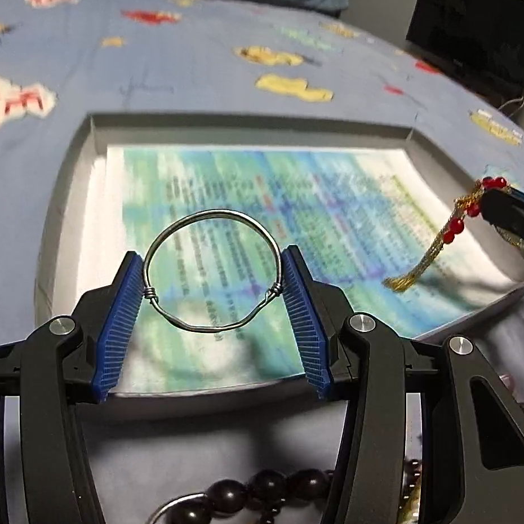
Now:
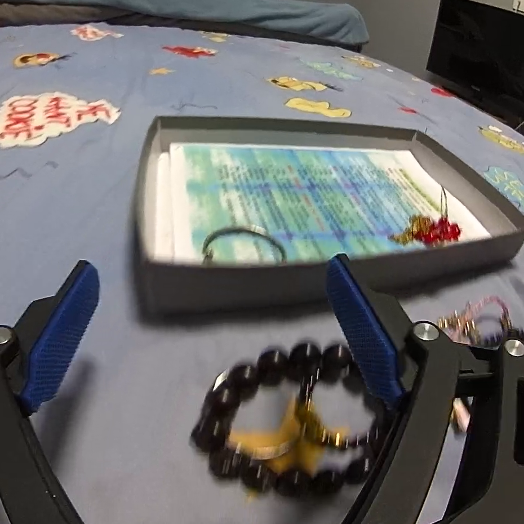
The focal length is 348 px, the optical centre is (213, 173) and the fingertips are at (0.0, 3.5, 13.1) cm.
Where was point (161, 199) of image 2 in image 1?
[88, 233]
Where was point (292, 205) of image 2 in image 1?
[260, 238]
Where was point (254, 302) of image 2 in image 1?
[202, 413]
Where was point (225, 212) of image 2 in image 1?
[170, 252]
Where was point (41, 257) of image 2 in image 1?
out of view
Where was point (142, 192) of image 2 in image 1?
[56, 228]
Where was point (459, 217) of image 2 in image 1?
[461, 243]
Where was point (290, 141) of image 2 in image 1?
[260, 140]
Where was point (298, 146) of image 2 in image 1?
[270, 146]
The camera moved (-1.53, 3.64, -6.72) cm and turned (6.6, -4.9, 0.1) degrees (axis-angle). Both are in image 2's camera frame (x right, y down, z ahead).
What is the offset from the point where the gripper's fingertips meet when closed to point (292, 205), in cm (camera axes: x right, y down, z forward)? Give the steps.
In image 1: (260, 238)
Lens distortion: small
Without the rotation = (260, 238) rotated by (-6.6, 4.9, -0.1) degrees = (293, 282)
Parallax in y = 282 - 205 = 77 px
Pixels from centre = 282 - 173 = 109 px
Depth = (focal length * move down - pixels from centre * move ahead) / parallax = (348 * 3.64 - 109 * (-6.72)) / 77 = (1266.72 - (-732.48)) / 77 = 1999.2 / 77 = 26.0 cm
Right of the camera = (x - centre x) * depth / focal length = (292 - 213) * 26.0 / 348 = 5.9 cm
Down from the camera = (y - centre y) * depth / focal length = (205 - 173) * 26.0 / 348 = 2.4 cm
Offset = (right, down, depth) - fingertips = (5.9, 2.4, 26.0) - (0.0, 3.5, 13.1) = (5.9, -1.1, 12.9) cm
Between the fingers? no
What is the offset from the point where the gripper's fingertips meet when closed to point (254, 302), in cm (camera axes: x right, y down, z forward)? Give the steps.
In image 1: (202, 413)
Lens distortion: too large to triangulate
Estimated depth ≈ 16.4 cm
Right of the camera ≈ 2.0 cm
Down from the camera ≈ 6.4 cm
Offset = (right, down, depth) - fingertips = (2.0, 6.4, 16.4) - (0.0, 3.5, 13.1) = (2.0, 2.9, 3.3) cm
Between the fingers? no
